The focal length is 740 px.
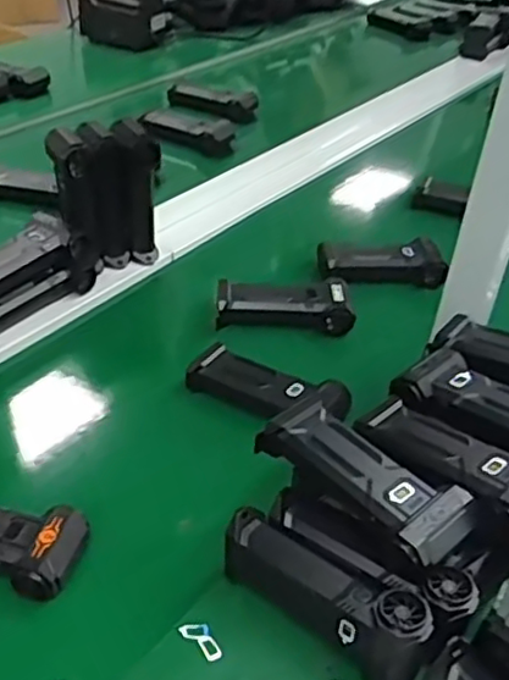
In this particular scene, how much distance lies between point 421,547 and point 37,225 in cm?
57.5

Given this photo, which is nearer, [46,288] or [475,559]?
[475,559]

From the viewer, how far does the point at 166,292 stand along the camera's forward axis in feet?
3.225

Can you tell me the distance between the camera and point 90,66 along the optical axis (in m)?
1.658

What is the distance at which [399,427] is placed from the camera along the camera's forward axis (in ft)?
1.881

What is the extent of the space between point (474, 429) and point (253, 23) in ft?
4.629

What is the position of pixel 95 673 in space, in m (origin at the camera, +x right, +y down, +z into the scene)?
(-0.113, 0.236, 0.498)

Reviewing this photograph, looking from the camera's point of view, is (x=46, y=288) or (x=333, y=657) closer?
(x=333, y=657)

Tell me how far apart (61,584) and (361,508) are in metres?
0.229

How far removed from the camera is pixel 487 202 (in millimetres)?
674

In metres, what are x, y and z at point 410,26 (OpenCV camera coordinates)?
(0.365, -0.723, 1.865)

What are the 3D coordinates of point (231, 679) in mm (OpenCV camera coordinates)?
(-16, 234, 486)

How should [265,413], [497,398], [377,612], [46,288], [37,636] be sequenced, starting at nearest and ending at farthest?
[377,612], [37,636], [497,398], [265,413], [46,288]

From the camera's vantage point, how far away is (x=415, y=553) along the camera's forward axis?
467 mm

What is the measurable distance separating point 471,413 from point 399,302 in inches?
14.74

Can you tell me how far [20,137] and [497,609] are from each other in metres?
1.039

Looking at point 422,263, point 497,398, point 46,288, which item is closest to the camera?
point 497,398

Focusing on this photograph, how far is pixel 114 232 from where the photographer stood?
0.908m

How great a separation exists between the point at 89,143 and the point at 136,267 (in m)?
0.153

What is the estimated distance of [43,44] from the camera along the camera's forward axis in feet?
5.915

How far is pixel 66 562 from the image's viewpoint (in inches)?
21.14

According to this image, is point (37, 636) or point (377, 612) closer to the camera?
point (377, 612)

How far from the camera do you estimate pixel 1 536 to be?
54.6cm
